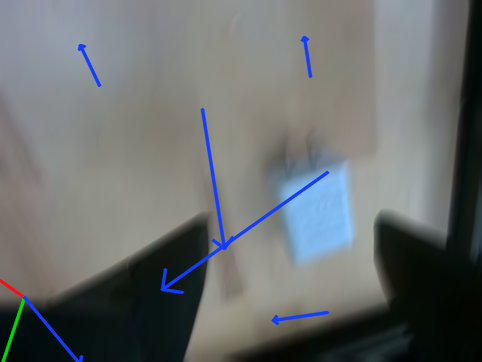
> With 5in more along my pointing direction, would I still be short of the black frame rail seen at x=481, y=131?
Nope.
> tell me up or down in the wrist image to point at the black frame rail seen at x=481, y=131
Up from the camera's view.
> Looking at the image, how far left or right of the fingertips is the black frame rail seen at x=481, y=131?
Approximately 4in to the right.
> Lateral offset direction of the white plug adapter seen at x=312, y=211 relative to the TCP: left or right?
Should be right.
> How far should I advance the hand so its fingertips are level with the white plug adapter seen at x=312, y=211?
That'd be 2in.
